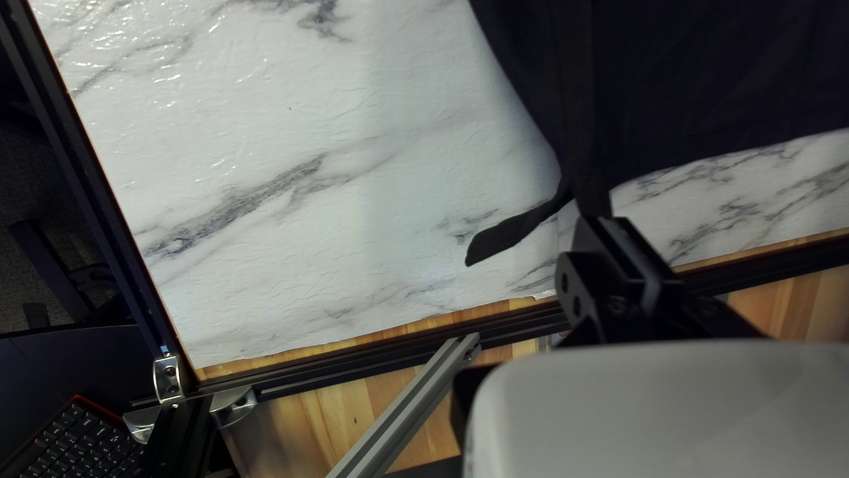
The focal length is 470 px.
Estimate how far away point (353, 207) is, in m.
0.339
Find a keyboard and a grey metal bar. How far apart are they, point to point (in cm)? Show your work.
Keyboard: at (71, 443), depth ~ 58.5 cm
Grey metal bar: at (407, 407), depth ~ 32.4 cm
Difference in the image plane ~ 44.6 cm
Depth difference = 58.5 - 32.4 = 26.1 cm
Total distance = sqrt(difference in the image plane**2 + depth difference**2) = sqrt(44.6**2 + 26.1**2) = 51.7 cm
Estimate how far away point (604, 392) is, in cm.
7.2
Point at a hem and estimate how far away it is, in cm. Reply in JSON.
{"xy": [580, 167], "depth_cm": 33.9}
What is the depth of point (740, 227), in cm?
40.4
